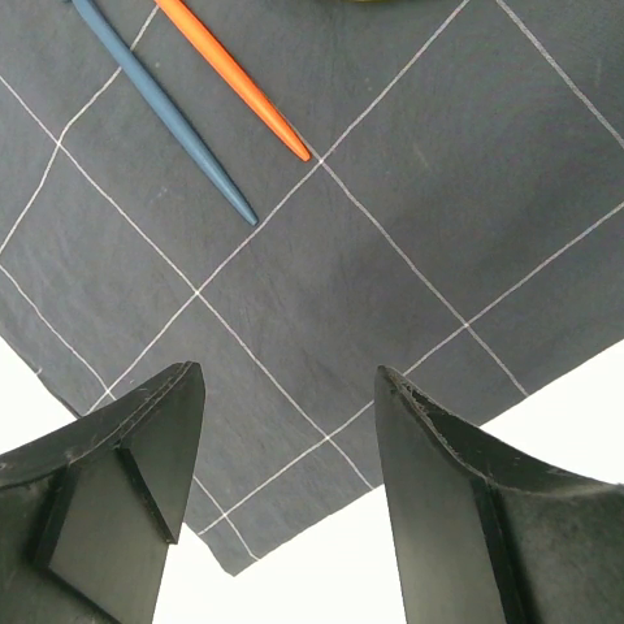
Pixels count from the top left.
Input: Tell me the sideways distance I'd have to cover to line up with the blue stick at <154, 94>. Report lengths in inches. Reply in plain English.
Output: Measured left/right from the fingertips, the blue stick at <154, 94> sits 2.5 inches left.
Input: Along the gripper's pointing direction, would the orange stick at <190, 26> lie beyond a 10 inches advance?
Output: no
Input: I need the approach-axis distance from the fingertips to the blue stick at <154, 94>. Report lengths in inches. Reply in plain English.
Output: Counting only the direction the gripper points, the blue stick at <154, 94> is ahead of the jaw tips by 5.4 inches.
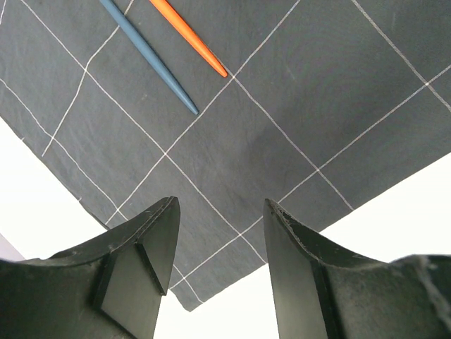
Input: Tell me the sideways distance I'd have to cover to line up with the blue stick at <124, 24>. Report lengths in inches. Reply in plain English.
Output: Measured left/right from the fingertips, the blue stick at <124, 24> sits 3.1 inches left.
Input: Along the gripper's pointing direction, would the blue stick at <124, 24> lie beyond a 4 inches advance?
Output: yes
Input: I need the approach-axis distance from the fingertips to the orange stick at <204, 51>. Report lengths in inches. Reply in plain English.
Output: Counting only the direction the gripper points, the orange stick at <204, 51> is ahead of the jaw tips by 4.6 inches.
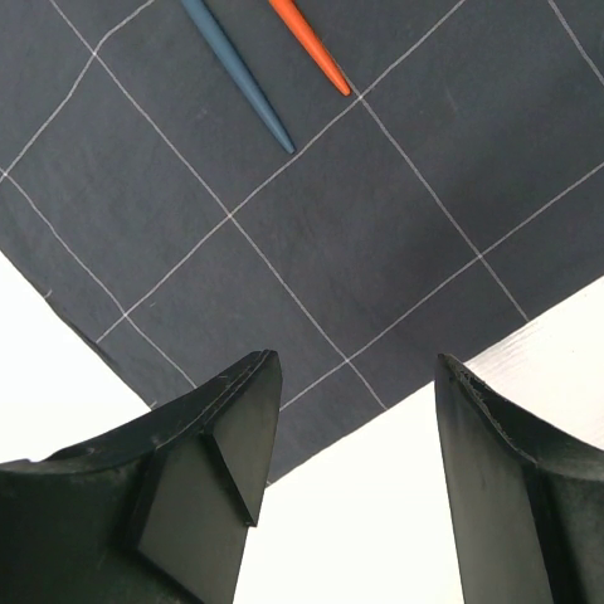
Input: Tell me the sideways distance I'd have to cover to line up with the blue stick at <229, 62>. Report lengths in inches. Reply in plain English.
Output: Measured left/right from the fingertips, the blue stick at <229, 62> sits 2.5 inches left.
Input: Along the gripper's pointing direction, would the blue stick at <229, 62> lie beyond a 3 inches advance?
Output: yes
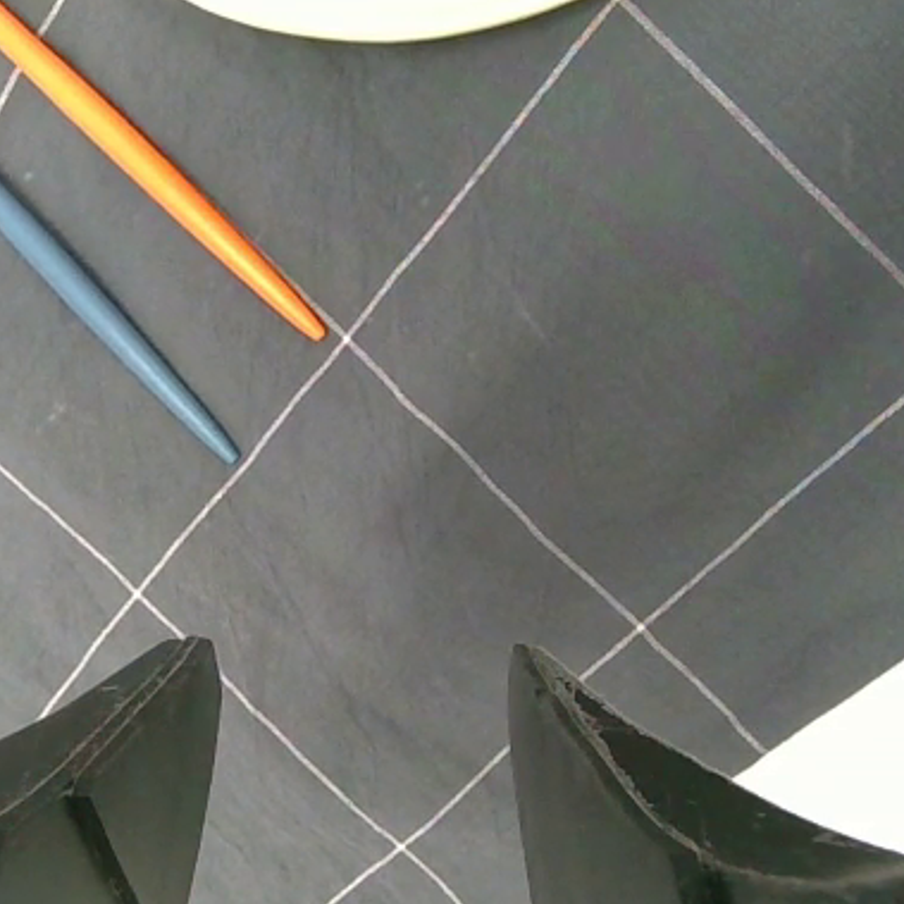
Input: Tell me the sideways distance I'd have to cover to line up with the orange stick at <94, 115>. Report lengths in inches. Reply in plain English.
Output: Measured left/right from the fingertips, the orange stick at <94, 115> sits 2.5 inches left.
Input: Along the gripper's pointing direction, would the orange stick at <94, 115> lie beyond a 7.3 inches advance?
Output: no
